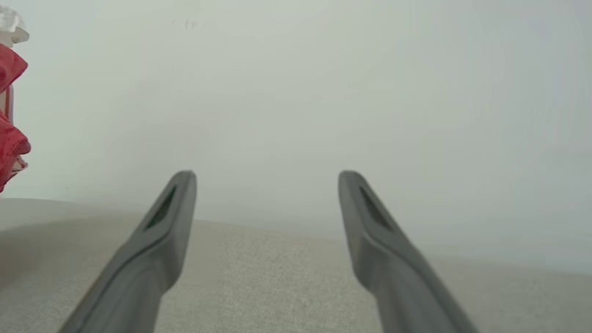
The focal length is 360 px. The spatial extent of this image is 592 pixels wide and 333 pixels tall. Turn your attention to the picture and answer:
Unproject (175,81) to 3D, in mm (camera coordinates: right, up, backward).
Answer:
(-208, 148, -600)

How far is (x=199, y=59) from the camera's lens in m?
0.574

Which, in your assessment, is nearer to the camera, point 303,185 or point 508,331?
point 508,331

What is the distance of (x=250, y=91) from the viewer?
56.8cm

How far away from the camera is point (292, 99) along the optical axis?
1.816 feet

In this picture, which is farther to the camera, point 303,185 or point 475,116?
point 303,185

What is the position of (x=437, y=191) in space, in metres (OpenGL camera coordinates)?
(0.205, -0.036, -0.540)

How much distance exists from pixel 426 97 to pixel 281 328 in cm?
36.6

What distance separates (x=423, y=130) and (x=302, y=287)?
302mm

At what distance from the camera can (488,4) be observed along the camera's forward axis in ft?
1.468

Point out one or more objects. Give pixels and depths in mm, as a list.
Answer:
- pale wall [382,47]: 495 mm

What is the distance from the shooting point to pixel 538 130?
0.479 metres

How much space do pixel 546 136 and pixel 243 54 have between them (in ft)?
1.411

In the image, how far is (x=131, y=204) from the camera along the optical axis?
717 millimetres

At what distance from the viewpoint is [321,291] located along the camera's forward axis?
32.2cm

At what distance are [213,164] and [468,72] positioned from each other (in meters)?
0.418

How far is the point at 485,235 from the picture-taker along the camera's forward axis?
21.28 inches
